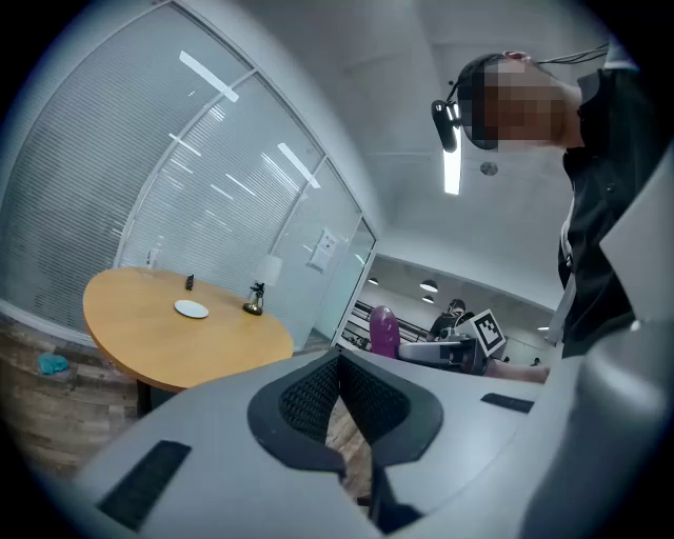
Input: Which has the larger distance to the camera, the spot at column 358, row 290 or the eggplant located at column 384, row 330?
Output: The spot at column 358, row 290, it's more distant.
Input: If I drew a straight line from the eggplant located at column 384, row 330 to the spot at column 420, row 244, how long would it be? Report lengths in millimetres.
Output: The distance is about 3009 mm.
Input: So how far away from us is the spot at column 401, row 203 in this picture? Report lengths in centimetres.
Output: Approximately 283.5 cm.
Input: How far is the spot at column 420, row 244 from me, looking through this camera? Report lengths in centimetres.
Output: That's 276.6 cm.
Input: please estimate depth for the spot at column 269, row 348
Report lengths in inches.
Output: Depth: 23.7 in.
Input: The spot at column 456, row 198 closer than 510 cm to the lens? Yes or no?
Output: Yes.
